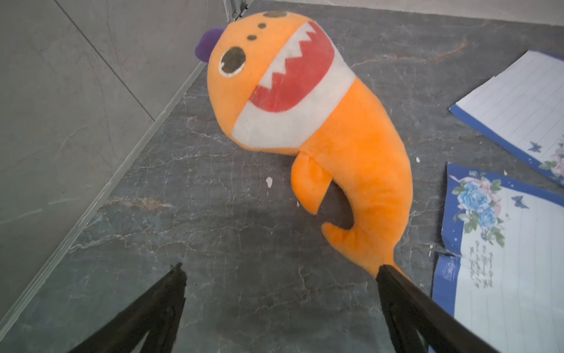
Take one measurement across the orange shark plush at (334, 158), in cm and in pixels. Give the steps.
Physical span ≈ 20.0 cm
Edges: (228, 25), (399, 238)
Span in the image = sqrt((399 - 228)^2 + (238 - 25)^2) = 273 px
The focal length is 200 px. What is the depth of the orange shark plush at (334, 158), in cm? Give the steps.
Depth = focal length * physical span / span in the image = 200 * 20.0 / 273 = 14.7 cm
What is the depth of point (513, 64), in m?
0.237
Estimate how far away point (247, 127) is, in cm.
14.8
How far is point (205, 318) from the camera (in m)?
0.140
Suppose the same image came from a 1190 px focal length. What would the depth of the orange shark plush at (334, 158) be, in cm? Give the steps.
Depth = focal length * physical span / span in the image = 1190 * 20.0 / 273 = 87.2 cm
